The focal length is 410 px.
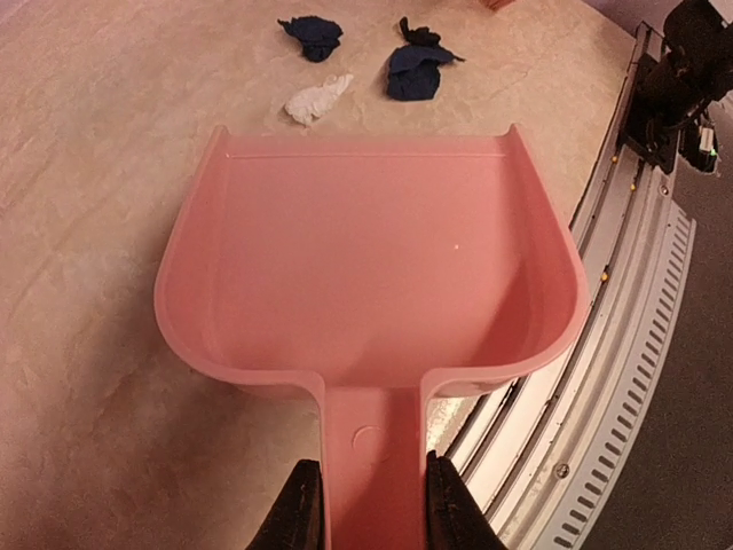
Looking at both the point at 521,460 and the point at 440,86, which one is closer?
the point at 521,460

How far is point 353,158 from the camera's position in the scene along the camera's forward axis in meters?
0.179

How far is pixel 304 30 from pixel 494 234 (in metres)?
0.263

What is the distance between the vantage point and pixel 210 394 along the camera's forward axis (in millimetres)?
224

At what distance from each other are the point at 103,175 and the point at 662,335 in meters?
0.460

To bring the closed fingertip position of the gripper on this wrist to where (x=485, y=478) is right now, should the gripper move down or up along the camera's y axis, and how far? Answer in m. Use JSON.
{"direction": "down", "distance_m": 0.077}

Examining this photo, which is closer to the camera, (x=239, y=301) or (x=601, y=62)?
(x=239, y=301)

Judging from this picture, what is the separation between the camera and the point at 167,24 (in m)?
0.312

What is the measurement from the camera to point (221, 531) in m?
0.199

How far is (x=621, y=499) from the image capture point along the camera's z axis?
0.224 m

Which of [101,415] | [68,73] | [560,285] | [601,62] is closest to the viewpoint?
[560,285]

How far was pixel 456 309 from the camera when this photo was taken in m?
0.144

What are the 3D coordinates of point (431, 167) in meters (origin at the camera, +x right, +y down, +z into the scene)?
(0.028, -0.048, 0.176)

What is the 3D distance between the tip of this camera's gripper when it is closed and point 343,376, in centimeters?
4.4

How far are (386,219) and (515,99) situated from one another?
9.64 inches

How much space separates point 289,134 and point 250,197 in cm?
13.4

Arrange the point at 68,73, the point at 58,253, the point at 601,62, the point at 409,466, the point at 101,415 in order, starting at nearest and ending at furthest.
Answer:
the point at 409,466 < the point at 101,415 < the point at 58,253 < the point at 68,73 < the point at 601,62

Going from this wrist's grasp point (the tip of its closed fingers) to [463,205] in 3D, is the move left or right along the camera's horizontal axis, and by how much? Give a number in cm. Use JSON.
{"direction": "right", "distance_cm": 3.9}

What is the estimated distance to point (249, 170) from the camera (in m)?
0.178

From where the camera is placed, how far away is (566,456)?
0.763 ft

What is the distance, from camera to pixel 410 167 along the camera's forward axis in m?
0.176

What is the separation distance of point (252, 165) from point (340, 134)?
126 mm

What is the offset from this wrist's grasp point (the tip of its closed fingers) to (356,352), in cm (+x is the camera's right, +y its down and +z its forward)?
(-0.5, -2.4, 4.3)

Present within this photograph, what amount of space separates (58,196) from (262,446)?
244 mm

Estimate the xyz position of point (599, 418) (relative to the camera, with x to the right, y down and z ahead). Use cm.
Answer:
(16.4, 10.2, 24.3)

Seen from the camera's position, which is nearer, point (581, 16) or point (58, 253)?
point (58, 253)

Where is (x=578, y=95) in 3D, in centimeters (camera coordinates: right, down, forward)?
(21.1, -18.0, 34.0)
